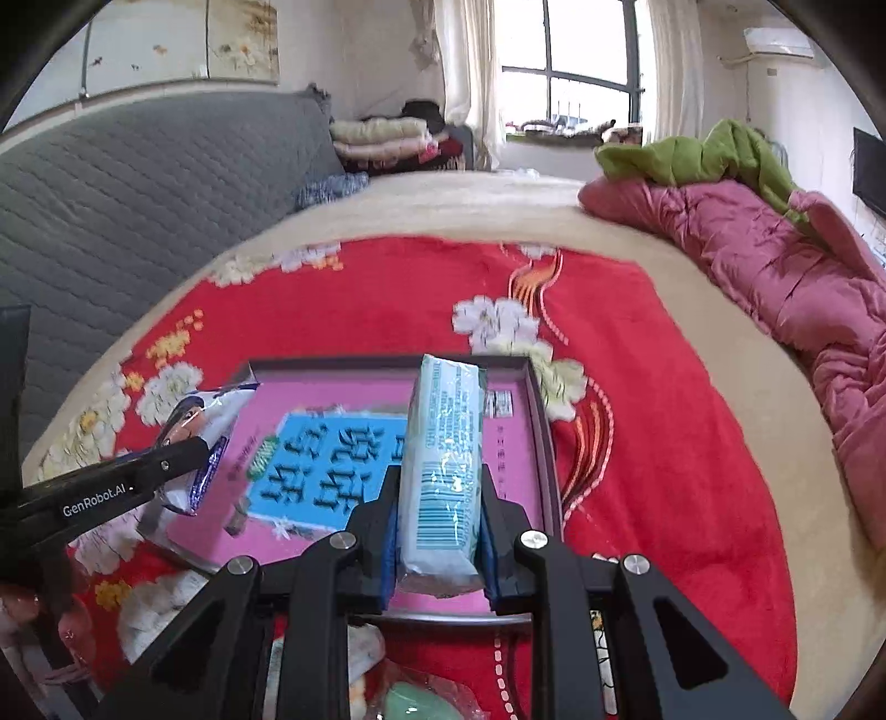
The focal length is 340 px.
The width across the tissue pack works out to 2cm.
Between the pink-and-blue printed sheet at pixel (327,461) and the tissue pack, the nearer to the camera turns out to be the tissue pack.
